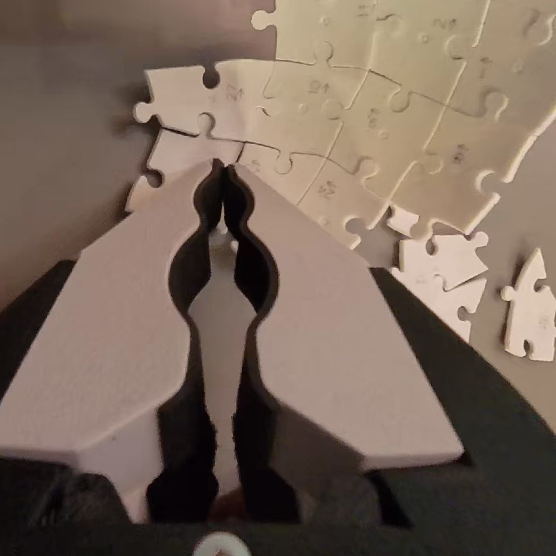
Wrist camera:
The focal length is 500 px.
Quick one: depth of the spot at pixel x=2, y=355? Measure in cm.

Approximately 7.3 centimeters.

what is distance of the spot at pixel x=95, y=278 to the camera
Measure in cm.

Close to 8.8 centimeters.

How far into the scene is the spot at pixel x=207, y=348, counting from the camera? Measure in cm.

It's roughly 15.4 centimeters from the lens.

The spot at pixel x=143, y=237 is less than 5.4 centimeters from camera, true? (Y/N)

N

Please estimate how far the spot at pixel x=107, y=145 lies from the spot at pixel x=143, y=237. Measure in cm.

roughly 5.3 centimeters

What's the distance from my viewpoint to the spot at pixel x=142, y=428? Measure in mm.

69 millimeters or so.

